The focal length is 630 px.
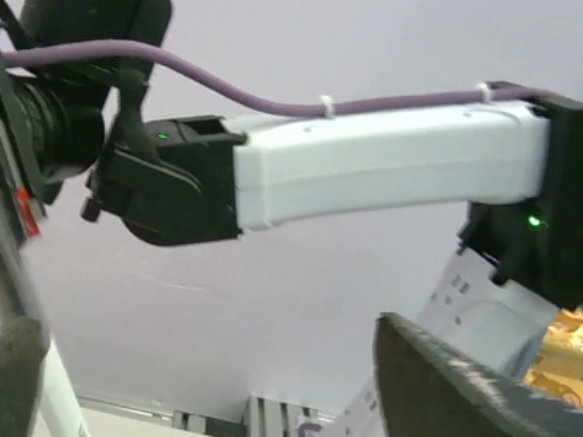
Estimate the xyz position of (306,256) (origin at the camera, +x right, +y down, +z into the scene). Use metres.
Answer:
(0.015, 0.046, 0.755)

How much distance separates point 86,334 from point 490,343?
20.26 inches

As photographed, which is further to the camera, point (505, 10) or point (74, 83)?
point (505, 10)

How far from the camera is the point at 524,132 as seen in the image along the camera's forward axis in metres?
0.378

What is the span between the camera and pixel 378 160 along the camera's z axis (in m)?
0.363

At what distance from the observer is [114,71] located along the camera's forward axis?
305 millimetres

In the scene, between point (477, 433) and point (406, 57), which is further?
point (406, 57)

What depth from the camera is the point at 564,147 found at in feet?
1.235

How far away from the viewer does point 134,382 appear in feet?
2.571

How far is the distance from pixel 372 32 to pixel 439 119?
0.333m

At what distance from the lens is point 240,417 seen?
812mm

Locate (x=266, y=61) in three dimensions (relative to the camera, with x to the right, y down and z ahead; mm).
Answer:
(-28, -165, 672)

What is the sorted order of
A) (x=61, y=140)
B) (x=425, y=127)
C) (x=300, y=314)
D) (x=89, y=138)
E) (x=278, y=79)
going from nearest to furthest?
(x=61, y=140), (x=89, y=138), (x=425, y=127), (x=278, y=79), (x=300, y=314)

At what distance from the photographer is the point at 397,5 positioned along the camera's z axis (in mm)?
669

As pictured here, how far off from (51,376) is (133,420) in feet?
1.837

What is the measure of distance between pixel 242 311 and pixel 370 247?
0.565 ft

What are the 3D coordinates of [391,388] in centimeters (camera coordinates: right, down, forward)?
(2.1, 3.7, 13.7)

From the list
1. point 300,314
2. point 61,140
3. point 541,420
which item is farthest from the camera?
point 300,314

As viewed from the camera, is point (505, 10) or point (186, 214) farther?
point (505, 10)

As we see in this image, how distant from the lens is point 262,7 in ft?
2.150

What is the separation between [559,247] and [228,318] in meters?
0.458

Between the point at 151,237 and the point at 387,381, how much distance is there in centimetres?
21.5

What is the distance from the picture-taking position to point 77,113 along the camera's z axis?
309mm
